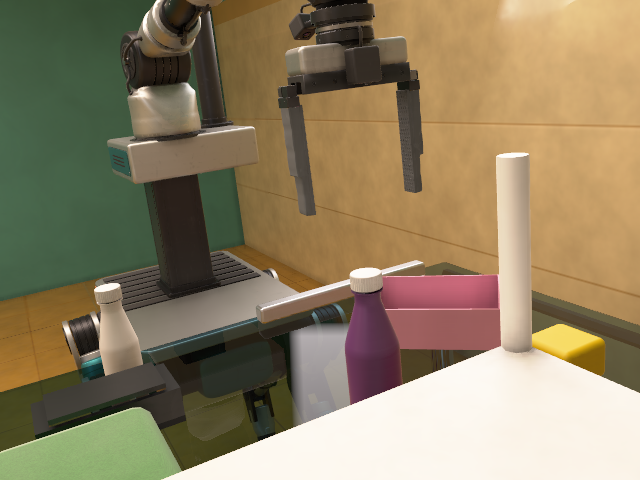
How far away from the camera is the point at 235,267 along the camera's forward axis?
1.481m

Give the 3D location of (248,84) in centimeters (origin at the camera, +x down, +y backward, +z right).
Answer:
(-94.8, -364.2, -43.6)

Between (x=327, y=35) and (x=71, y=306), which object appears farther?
(x=71, y=306)

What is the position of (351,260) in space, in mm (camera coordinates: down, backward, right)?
(102, -2974, 157)

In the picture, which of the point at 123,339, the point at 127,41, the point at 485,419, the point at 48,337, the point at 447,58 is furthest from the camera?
the point at 48,337

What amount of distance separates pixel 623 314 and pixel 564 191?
38.1 centimetres

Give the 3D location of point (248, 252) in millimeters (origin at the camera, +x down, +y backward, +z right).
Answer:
(86, -4109, -492)

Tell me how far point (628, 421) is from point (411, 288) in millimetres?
538

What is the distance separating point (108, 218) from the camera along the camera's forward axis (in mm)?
3844

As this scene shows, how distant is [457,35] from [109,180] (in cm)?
257.1

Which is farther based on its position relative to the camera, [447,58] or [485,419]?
[447,58]

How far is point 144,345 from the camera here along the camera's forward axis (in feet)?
3.561

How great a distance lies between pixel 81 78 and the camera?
362.0 cm

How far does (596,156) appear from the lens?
1627mm

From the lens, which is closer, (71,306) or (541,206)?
(541,206)

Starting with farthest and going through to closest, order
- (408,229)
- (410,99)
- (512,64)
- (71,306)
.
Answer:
1. (71,306)
2. (408,229)
3. (512,64)
4. (410,99)

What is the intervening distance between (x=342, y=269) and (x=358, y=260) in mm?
190

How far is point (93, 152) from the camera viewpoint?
3728mm

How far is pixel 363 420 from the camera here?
47.3 centimetres

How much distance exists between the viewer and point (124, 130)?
3.793 m

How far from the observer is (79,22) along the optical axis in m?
3.559

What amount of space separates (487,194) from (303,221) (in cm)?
149.7

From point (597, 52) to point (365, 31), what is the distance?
1184mm
